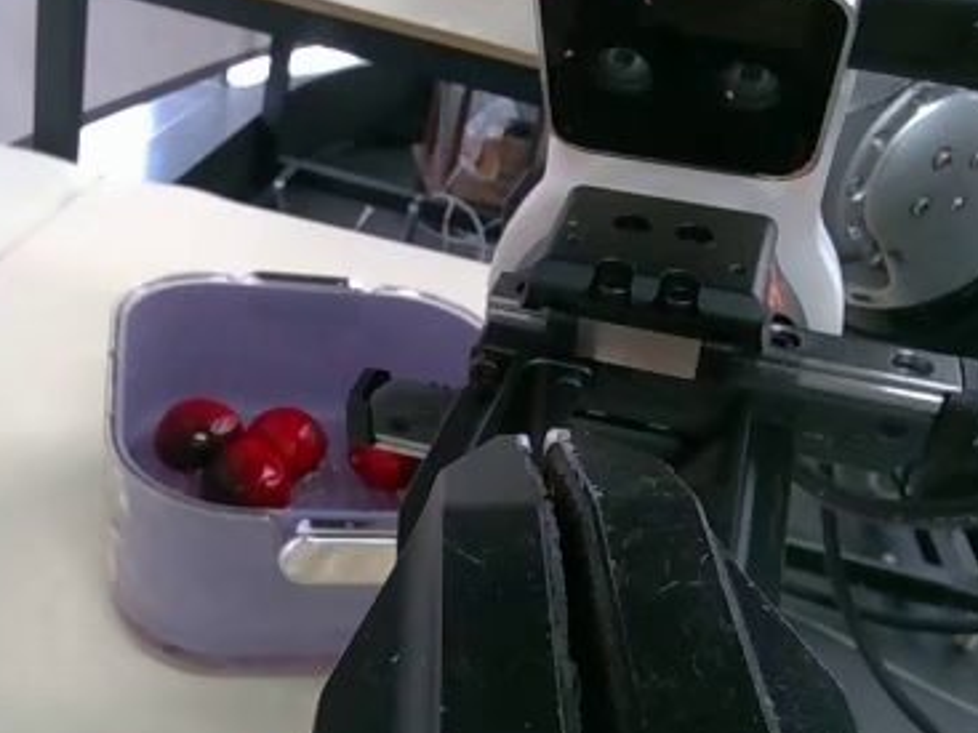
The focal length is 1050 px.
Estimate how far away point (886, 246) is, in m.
0.248
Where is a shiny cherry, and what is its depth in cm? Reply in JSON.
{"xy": [289, 430], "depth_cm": 39.8}
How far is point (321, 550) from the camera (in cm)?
29.2
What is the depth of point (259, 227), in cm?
64.3
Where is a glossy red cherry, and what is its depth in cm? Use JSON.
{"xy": [201, 427], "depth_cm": 38.4}
